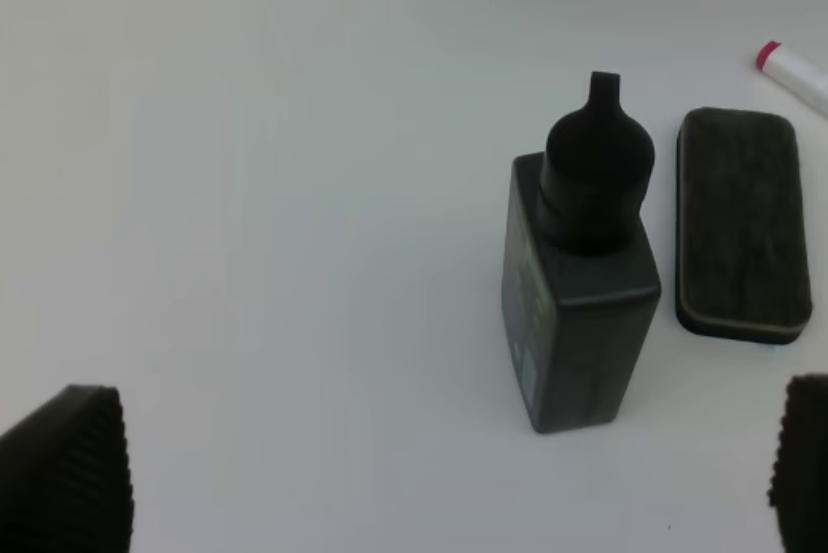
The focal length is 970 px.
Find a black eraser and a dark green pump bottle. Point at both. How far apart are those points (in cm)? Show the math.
Black eraser: pixel (742, 223), depth ≈ 40.8 cm
Dark green pump bottle: pixel (583, 268), depth ≈ 30.0 cm
Gap in the image plane ≈ 8.5 cm
Depth gap = 40.8 - 30.0 = 10.8 cm
Distance = sqrt(gap in the image plane^2 + depth gap^2) = sqrt(8.5^2 + 10.8^2) = 13.7 cm
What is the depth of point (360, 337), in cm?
40.6
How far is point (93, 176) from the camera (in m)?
0.458
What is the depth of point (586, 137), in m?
0.286
